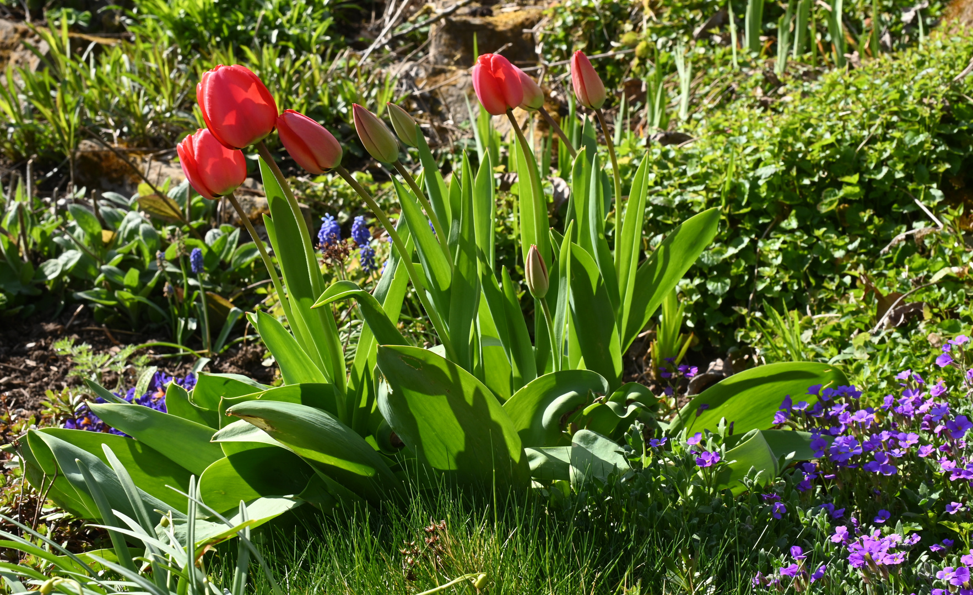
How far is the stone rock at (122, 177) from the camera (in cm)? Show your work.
Edges: (75, 162), (185, 179)
Real span: about 19.1 cm
Span in pixels = sqrt((185 - 75)^2 + (179 - 162)^2) = 111 px
Focal length: about 2310 px
Distance from the camera = focal length * real span / span in pixels = 2310 * 19.1 / 111 = 397.5 cm
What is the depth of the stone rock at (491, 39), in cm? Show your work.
Edges: (430, 26), (542, 17)
Real span: about 24.9 cm
Span in pixels = sqrt((542 - 430)^2 + (26 - 17)^2) = 112 px
Distance from the camera = focal length * real span / span in pixels = 2310 * 24.9 / 112 = 513.6 cm
